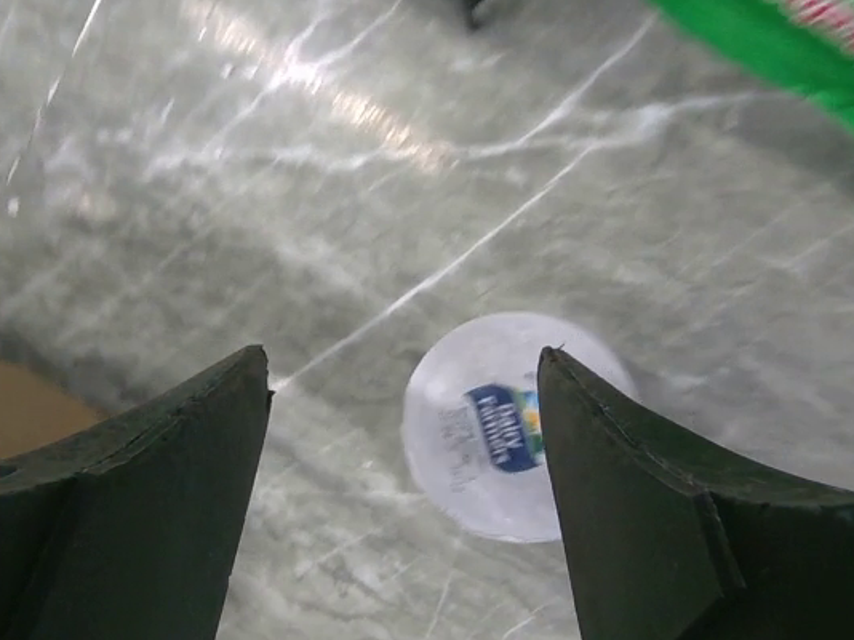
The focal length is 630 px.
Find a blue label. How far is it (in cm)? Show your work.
Position in the image: (499, 424)
Opposite edges: (499, 384), (523, 468)
Apparent span = √((523 − 499)² + (468 − 384)²) = 87 px
Real span ≈ 2.8 cm
Distance = focal length × real span / apparent span = 630 × 2.8 / 87 = 20.3 cm
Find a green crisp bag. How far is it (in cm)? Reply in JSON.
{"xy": [827, 0], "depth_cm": 15.9}
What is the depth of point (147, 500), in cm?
8.5
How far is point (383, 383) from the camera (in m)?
0.268
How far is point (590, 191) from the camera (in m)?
0.250
